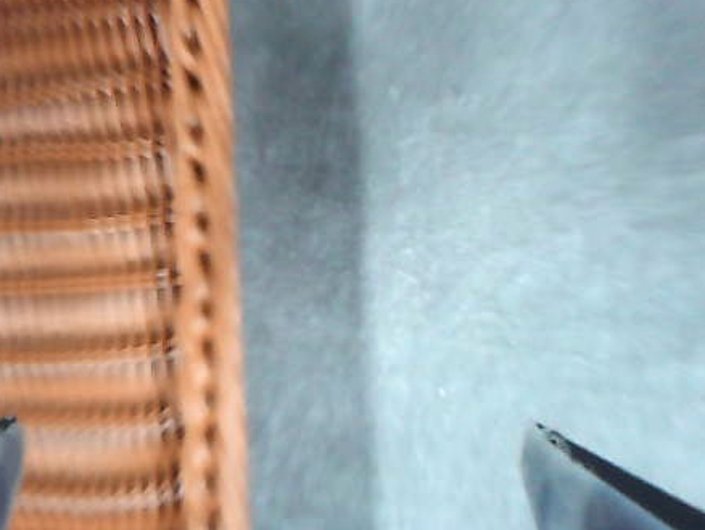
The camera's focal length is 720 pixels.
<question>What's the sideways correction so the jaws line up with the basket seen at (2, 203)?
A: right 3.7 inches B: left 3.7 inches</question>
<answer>B</answer>
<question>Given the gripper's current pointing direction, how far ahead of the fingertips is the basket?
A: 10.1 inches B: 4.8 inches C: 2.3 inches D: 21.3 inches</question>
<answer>B</answer>
